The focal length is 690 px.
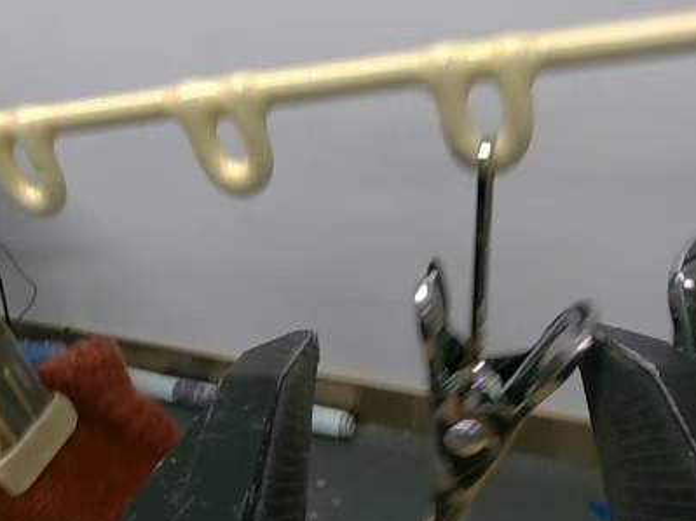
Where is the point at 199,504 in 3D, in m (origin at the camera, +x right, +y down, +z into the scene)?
(-0.014, 0.023, 0.065)

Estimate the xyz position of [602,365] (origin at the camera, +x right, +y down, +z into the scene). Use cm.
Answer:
(3.5, 1.4, 9.1)

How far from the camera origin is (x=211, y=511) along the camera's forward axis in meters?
0.064

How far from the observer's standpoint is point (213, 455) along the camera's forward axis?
0.071 meters

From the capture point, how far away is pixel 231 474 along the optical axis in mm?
67

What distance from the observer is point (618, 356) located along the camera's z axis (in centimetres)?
8.7

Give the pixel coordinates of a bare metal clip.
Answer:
(482, 385)

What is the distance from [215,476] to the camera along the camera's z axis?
6.8 centimetres

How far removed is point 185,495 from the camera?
0.218ft

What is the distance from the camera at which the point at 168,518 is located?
64 millimetres

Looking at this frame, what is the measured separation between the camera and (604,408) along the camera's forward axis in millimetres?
91
